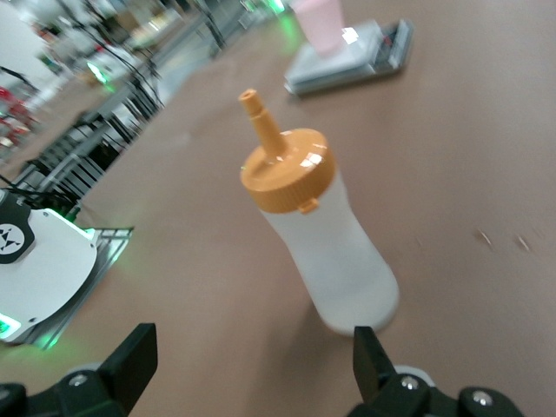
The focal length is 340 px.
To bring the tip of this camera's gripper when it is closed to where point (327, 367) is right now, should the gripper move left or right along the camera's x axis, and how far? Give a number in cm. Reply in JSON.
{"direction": "right", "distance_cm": 4.8}

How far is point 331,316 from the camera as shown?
8.98 inches

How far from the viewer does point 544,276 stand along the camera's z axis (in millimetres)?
236

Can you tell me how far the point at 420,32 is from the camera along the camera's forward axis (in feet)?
1.836

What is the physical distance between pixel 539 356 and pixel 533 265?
0.067m

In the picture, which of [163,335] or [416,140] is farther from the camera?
[416,140]

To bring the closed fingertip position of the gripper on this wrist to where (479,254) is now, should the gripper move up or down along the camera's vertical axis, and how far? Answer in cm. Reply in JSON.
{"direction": "up", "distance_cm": 2.4}

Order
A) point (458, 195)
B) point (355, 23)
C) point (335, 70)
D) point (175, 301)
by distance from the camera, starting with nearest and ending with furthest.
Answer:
point (458, 195) < point (175, 301) < point (335, 70) < point (355, 23)

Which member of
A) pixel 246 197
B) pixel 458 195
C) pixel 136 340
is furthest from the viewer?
pixel 246 197

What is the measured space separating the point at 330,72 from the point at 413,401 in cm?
51.7

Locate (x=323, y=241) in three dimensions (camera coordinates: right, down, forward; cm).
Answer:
(2.4, 1.8, 18.6)

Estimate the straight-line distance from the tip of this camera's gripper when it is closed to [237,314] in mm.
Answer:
176

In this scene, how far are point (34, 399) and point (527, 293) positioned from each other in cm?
28.1

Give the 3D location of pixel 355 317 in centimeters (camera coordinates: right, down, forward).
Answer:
(5.2, 7.4, 23.1)

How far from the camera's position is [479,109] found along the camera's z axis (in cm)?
37.6

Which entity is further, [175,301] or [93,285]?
[93,285]

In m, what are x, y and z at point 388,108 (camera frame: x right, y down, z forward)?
(0.147, -0.138, 0.454)

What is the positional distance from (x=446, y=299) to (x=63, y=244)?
0.487 meters

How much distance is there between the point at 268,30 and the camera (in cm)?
96.5

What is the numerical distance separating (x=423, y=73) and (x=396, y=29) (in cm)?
13.5

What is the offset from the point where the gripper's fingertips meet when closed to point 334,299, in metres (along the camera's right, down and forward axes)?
(0.046, -0.003, 0.050)

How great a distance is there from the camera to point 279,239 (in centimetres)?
37.6

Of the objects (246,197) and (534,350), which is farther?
(246,197)

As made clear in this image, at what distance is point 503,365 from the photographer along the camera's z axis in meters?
0.212

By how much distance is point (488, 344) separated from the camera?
22.3 centimetres

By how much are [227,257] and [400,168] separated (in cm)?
22.1

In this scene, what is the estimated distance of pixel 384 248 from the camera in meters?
0.309
